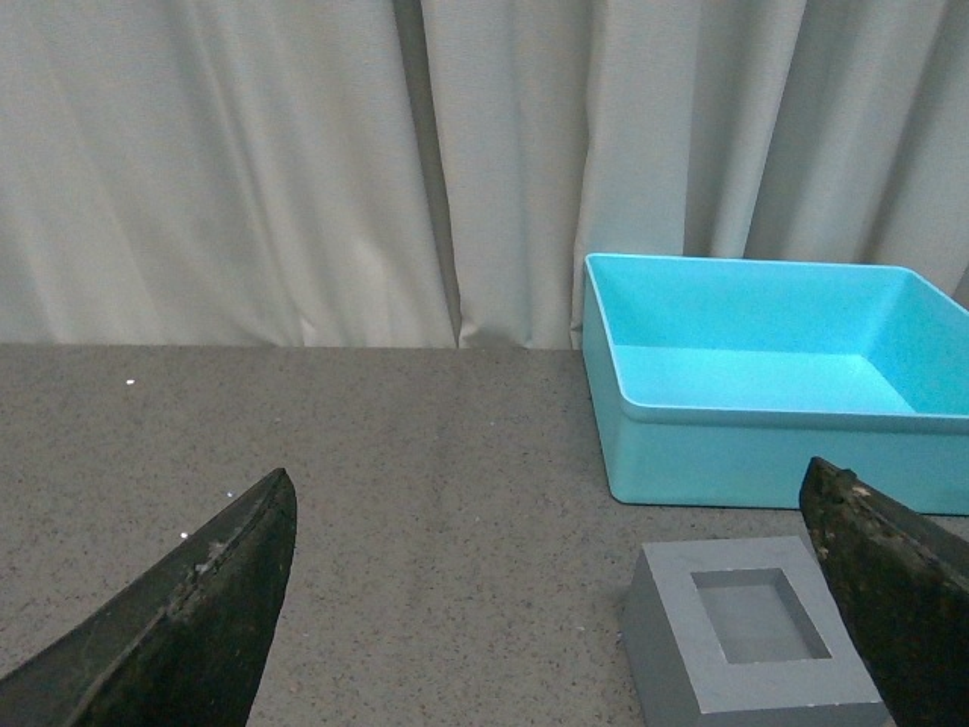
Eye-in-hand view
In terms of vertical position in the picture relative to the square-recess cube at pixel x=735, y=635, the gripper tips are further up.
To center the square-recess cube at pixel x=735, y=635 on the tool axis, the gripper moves 0.114 m right and 0.193 m down.
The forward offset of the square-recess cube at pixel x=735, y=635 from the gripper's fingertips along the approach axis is 0.112 m.
